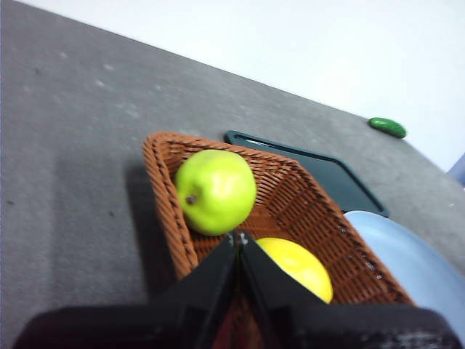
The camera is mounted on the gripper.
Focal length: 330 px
### What advance is still needed to bring the fingertips level with the lemon @ (298, 267)? Measure in inches.
3.2 inches

### How far to the left or right of where the gripper is pointing is the lemon @ (298, 267)? Measure in inches.
right 1.7 inches

### The lemon @ (298, 267): does the gripper go up or down in its camera picture to point straight at it?
down

### Say whether the arm needs to shift left or right to align with the basket @ (163, 190).
left

### How deep is the basket @ (163, 190) relative to the fingertips, in the gripper's pointing direction? Measure in inches.
4.1 inches

